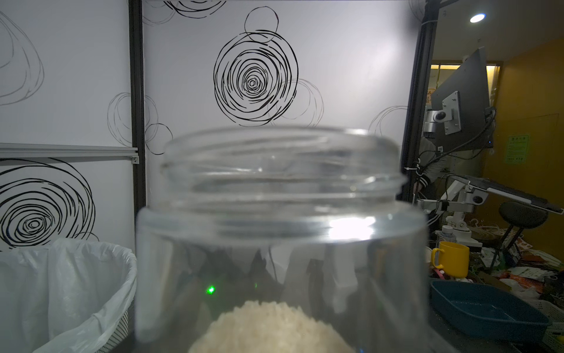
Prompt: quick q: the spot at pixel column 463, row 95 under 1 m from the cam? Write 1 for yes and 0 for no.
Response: 1

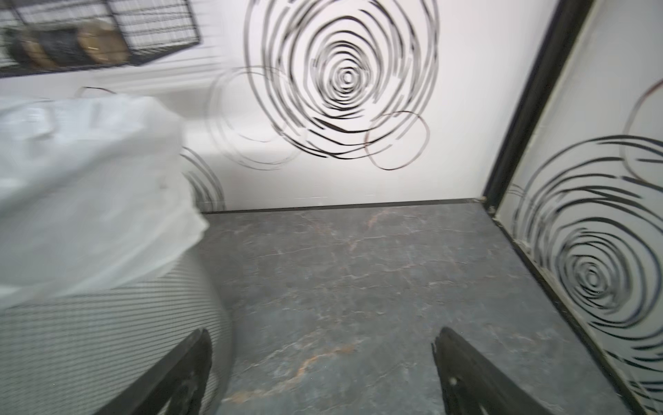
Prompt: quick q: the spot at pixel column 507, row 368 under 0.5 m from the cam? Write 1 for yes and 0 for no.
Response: 1

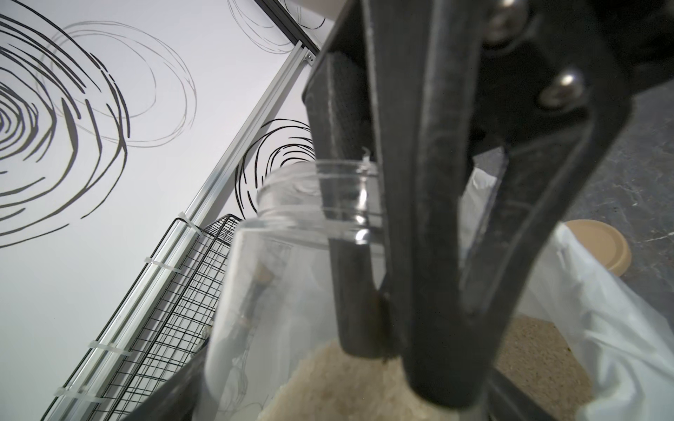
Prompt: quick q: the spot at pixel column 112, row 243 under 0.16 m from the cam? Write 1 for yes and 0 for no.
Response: 0

